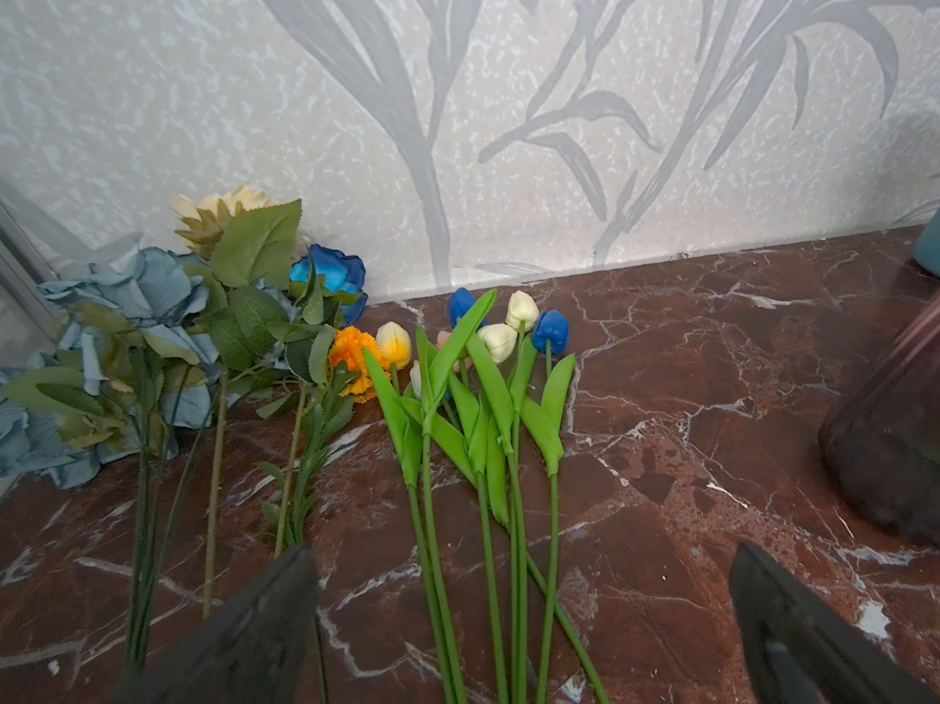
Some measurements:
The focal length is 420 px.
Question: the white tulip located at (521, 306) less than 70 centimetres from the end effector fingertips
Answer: yes

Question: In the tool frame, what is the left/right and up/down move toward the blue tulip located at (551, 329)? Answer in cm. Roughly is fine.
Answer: The alignment correction needed for the blue tulip located at (551, 329) in the gripper frame is 3 centimetres to the right and 9 centimetres down.

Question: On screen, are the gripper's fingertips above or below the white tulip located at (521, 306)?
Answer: The gripper's fingertips appear below the white tulip located at (521, 306) in the photo.

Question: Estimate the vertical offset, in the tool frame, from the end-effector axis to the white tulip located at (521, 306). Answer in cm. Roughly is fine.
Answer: In gripper coordinates, the vertical correction needed to align with the white tulip located at (521, 306) is 8 centimetres down.

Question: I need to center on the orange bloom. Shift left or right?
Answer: Left, as far as I can tell.

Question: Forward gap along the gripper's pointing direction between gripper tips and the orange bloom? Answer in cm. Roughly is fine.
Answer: The orange bloom: 25 centimetres.

